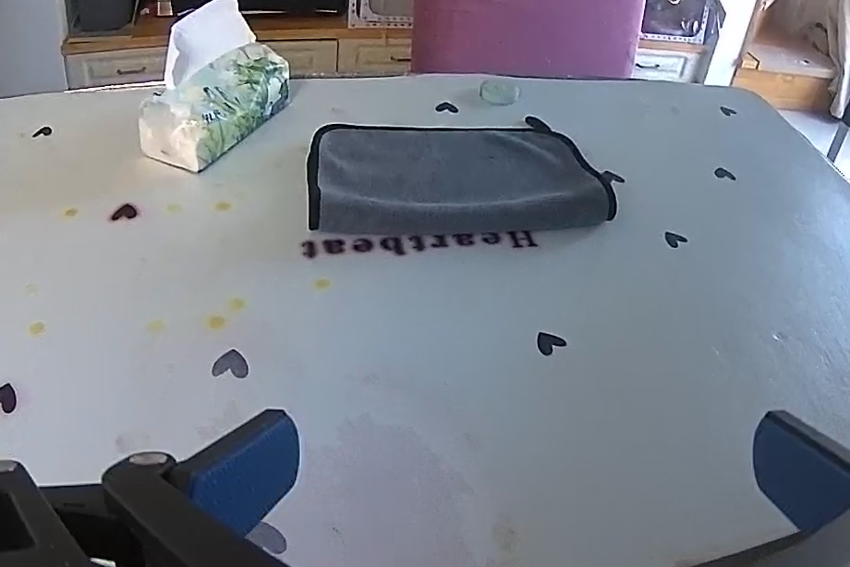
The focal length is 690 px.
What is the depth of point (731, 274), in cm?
67.2
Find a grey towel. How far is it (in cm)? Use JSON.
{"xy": [370, 179], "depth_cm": 67.5}
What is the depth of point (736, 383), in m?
0.557
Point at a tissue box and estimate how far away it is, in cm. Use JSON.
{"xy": [196, 121], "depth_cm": 62.2}
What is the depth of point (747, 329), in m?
0.611
